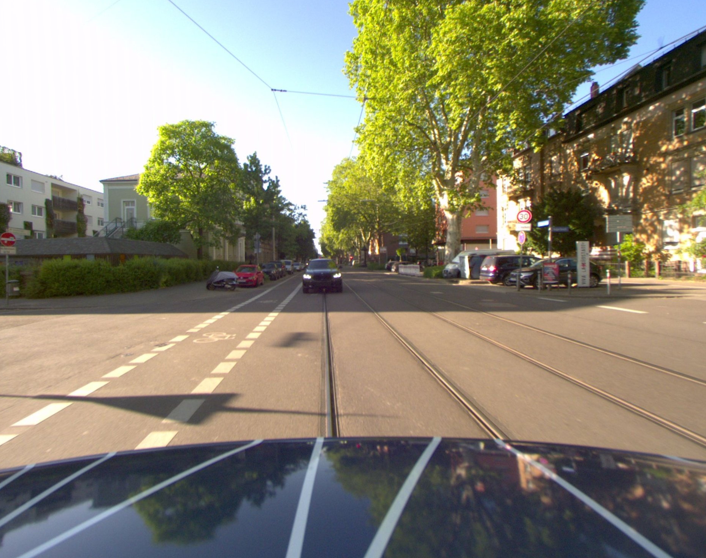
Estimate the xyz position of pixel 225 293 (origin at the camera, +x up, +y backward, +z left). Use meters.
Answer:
(-0.77, -18.27, 7.04)

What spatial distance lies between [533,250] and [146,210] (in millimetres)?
37170

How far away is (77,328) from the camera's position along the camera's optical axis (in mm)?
8827

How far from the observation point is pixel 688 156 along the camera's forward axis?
23.0 meters

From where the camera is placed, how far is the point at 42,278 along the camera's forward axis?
1466 cm

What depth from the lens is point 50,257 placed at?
16433mm

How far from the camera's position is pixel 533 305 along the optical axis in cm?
1284

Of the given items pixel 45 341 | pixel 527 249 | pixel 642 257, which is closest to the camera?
pixel 45 341

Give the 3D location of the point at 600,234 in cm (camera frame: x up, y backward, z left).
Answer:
(365, -3005, -1981)

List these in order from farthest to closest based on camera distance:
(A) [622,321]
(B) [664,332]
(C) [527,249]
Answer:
(C) [527,249] > (A) [622,321] > (B) [664,332]

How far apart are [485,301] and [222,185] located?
23.0 m

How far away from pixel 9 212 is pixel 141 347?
4029 cm

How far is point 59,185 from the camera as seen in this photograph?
39.4 meters

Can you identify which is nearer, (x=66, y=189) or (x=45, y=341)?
(x=45, y=341)

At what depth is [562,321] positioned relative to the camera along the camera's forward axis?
963cm

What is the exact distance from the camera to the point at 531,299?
15.3 metres

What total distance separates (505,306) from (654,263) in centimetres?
1978

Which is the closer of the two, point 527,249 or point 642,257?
point 642,257

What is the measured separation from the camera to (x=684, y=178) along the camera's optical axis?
2345cm

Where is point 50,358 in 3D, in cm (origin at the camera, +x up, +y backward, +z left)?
(-149, -606, 572)

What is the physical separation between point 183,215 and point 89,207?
31016 mm

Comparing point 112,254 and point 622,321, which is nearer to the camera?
point 622,321

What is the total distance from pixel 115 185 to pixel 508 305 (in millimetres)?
37405
